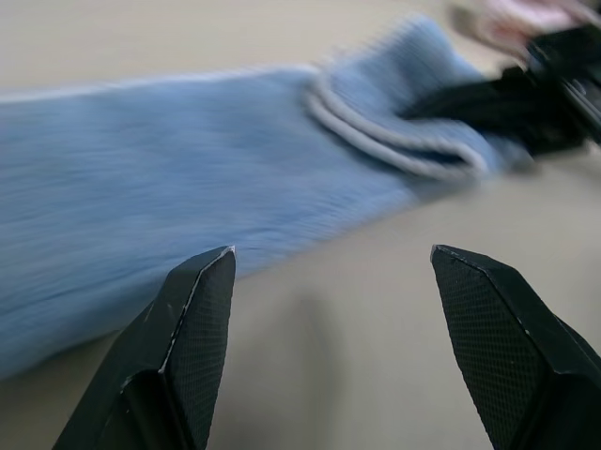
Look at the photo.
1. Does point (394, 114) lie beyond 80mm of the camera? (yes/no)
yes
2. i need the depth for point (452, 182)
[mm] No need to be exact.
179
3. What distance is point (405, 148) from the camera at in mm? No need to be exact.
178
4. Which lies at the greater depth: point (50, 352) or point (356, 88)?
point (356, 88)
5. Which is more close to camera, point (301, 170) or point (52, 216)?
point (52, 216)
